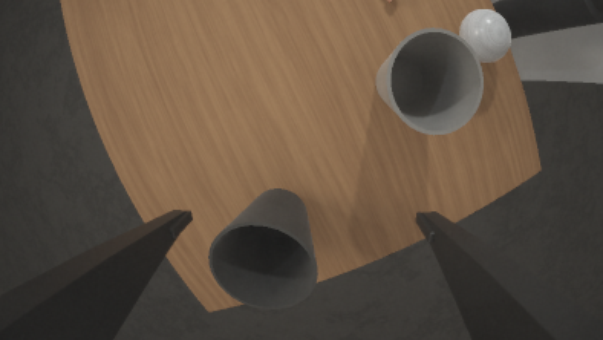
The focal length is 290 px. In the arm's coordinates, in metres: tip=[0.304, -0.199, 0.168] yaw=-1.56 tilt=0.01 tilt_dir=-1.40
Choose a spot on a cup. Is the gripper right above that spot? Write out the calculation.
Cup: at (432, 81)
Spot straight below the gripper: (314, 133)
Error right in the picture ≈ 0.117 m
Error up in the picture ≈ 0.055 m
Picture right, in the arm's axes = (cos(yaw), sin(yaw)) = (cos(-1.56), sin(-1.56)) = (0.011, -1.000)
Picture up, in the arm's axes = (-sin(yaw), cos(yaw)) = (1.000, 0.011)
Move = error right × picture right + error up × picture up = 0.117 × (0.011, -1.000) + 0.055 × (1.000, 0.011) = (0.056, -0.116) m
Goal = tip + move = (0.304, -0.199) + (0.056, -0.116) = (0.360, -0.315) m
Length of the move = √(0.056² + (-0.116)²) = 0.129 m
Lined up (within 0.02 m)? 0.129 ≥ 0.02, so no
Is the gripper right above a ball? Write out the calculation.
Ball: at (485, 34)
Spot straight below the gripper: (314, 133)
Error right in the picture ≈ 0.163 m
Error up in the picture ≈ 0.102 m
Picture right, in the arm's axes = (cos(yaw), sin(yaw)) = (cos(-1.56), sin(-1.56)) = (0.011, -1.000)
Picture up, in the arm's axes = (-sin(yaw), cos(yaw)) = (1.000, 0.011)
Move = error right × picture right + error up × picture up = 0.163 × (0.011, -1.000) + 0.102 × (1.000, 0.011) = (0.104, -0.162) m
Goal = tip + move = (0.304, -0.199) + (0.104, -0.162) = (0.408, -0.361) m
Length of the move = √(0.104² + (-0.162)²) = 0.193 m
Lined up (within 0.02 m)? 0.193 ≥ 0.02, so no
